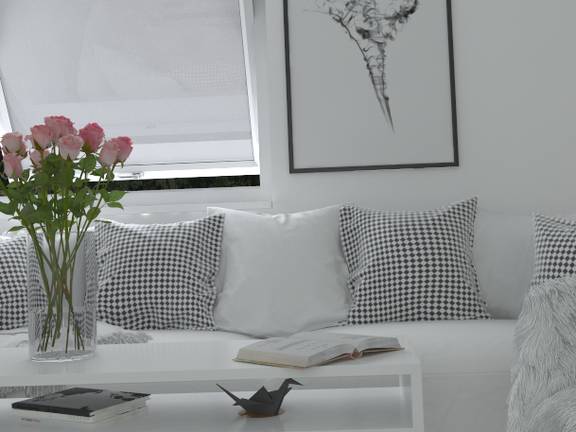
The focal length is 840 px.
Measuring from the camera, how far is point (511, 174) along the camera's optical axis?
11.6 feet

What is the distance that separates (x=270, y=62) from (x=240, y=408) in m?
1.91

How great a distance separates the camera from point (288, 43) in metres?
3.59

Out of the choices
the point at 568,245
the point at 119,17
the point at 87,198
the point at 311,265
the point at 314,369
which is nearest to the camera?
the point at 314,369

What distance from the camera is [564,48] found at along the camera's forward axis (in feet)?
11.5

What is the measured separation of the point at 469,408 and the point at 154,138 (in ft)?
7.29

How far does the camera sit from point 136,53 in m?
3.89

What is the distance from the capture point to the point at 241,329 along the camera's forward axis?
298 centimetres

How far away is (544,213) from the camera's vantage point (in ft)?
11.6

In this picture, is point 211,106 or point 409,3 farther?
point 211,106

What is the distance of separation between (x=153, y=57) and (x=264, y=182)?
80 cm

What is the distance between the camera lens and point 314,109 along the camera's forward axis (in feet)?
11.8

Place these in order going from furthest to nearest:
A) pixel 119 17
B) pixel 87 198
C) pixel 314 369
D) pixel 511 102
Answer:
pixel 119 17 > pixel 511 102 > pixel 87 198 > pixel 314 369

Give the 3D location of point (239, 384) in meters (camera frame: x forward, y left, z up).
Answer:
(2.53, 0.14, -0.50)

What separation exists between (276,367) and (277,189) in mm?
1831

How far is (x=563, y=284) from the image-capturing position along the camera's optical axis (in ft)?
5.96

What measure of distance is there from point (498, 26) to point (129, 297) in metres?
1.90

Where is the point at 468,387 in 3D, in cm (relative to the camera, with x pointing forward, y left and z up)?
(247, -53, -50)

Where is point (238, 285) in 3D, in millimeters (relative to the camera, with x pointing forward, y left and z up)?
(3038, 176, -251)

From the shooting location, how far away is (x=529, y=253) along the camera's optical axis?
299cm

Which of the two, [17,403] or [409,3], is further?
[409,3]

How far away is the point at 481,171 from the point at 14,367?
7.23 feet
